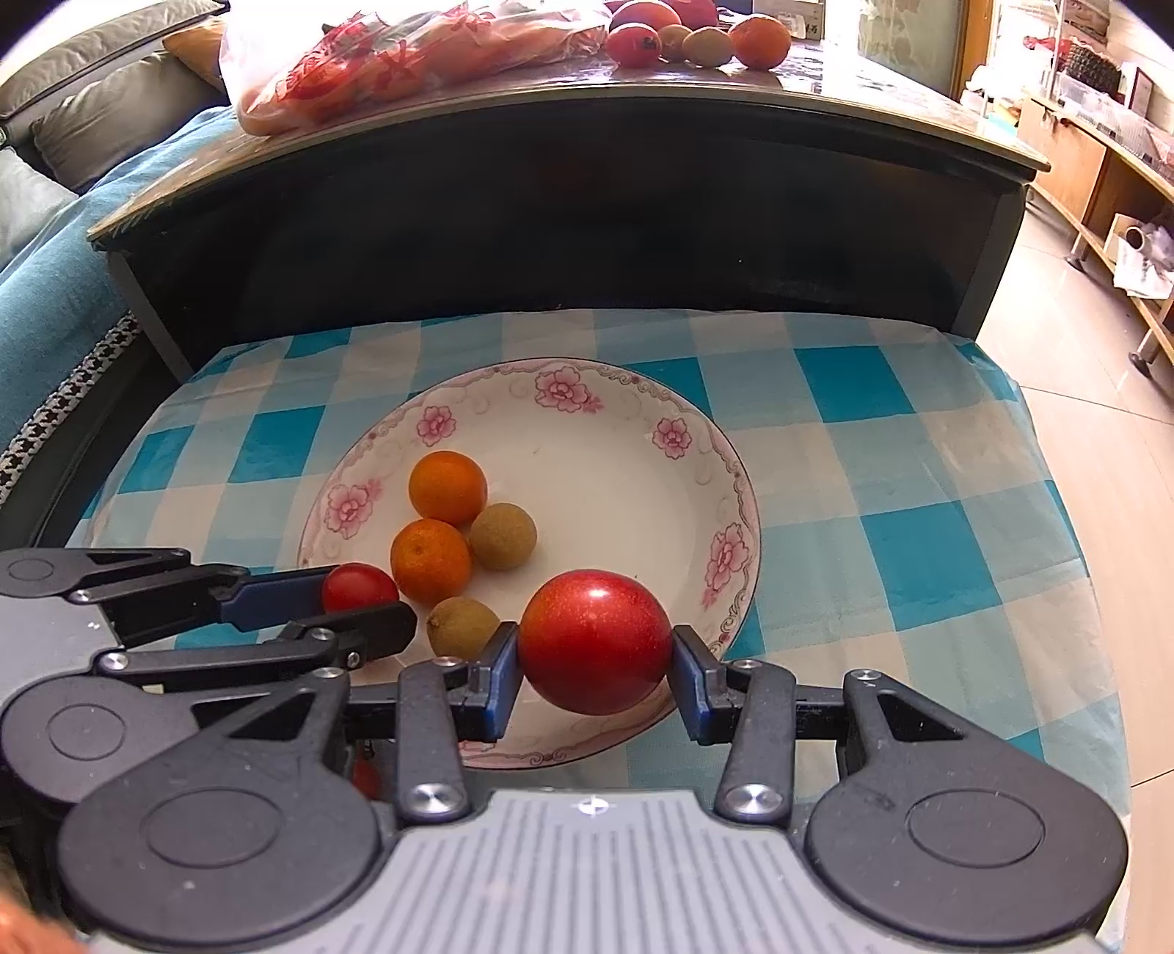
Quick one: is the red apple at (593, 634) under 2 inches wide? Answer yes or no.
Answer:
yes
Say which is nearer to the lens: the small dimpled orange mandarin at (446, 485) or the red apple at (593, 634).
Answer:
the red apple
